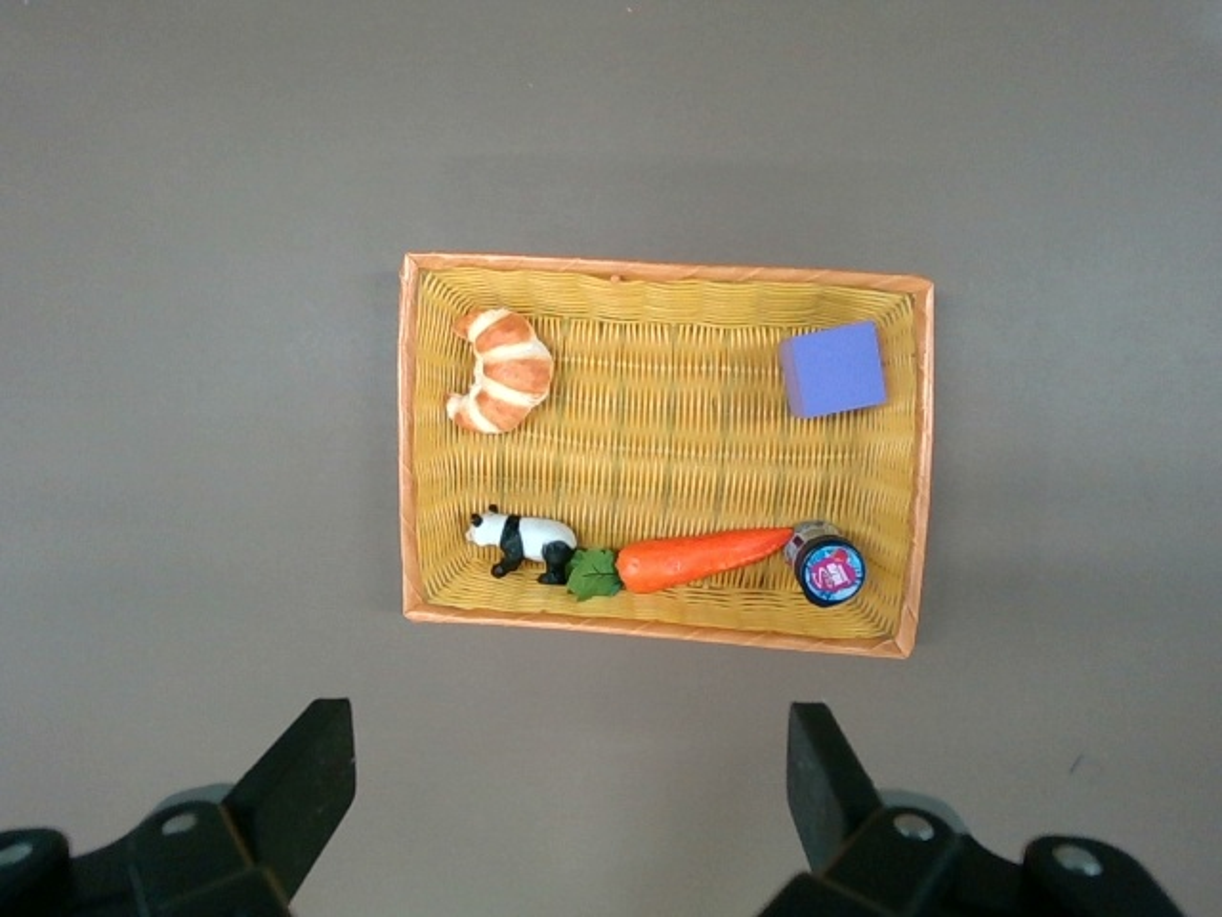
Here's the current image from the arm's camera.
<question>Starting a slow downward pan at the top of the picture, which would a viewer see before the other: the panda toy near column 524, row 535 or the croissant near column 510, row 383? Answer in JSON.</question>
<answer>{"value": "the croissant"}</answer>
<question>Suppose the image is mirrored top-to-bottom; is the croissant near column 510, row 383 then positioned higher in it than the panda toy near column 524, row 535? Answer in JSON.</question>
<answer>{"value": "no"}</answer>
